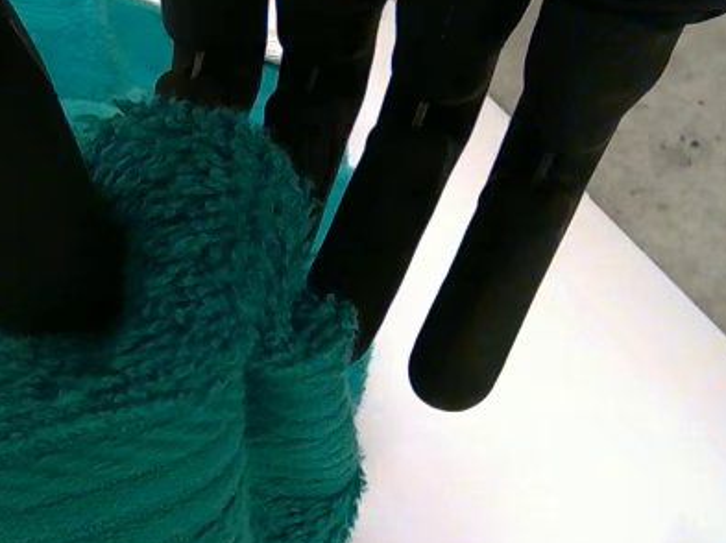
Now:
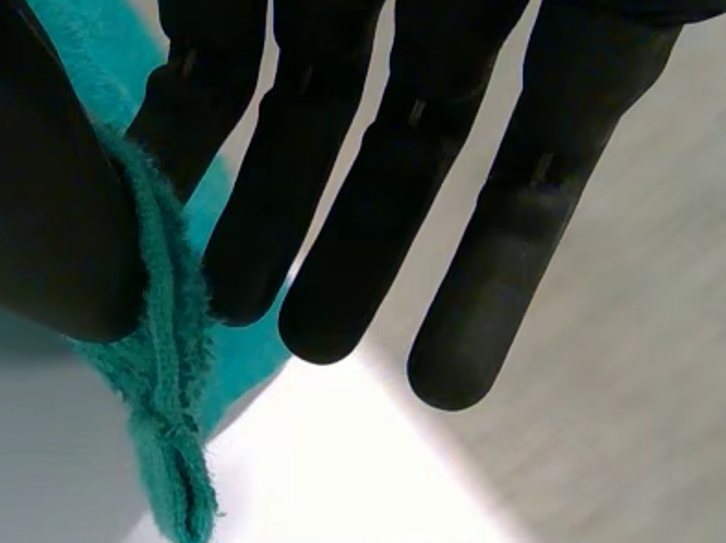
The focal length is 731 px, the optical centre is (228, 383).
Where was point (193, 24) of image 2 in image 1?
on the gripper
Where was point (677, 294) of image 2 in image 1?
out of view
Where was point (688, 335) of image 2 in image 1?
out of view
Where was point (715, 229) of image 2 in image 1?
out of view
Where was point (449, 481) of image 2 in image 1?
out of view
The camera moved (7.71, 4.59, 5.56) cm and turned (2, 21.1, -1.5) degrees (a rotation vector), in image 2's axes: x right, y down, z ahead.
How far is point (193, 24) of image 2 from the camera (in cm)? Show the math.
Same point in image 1: it moves with the camera, so can't triangulate
Depth by eye ≈ 12.2 cm
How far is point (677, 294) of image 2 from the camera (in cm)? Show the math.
Same point in image 1: out of view, so can't triangulate
Depth by eye ≈ 51.0 cm
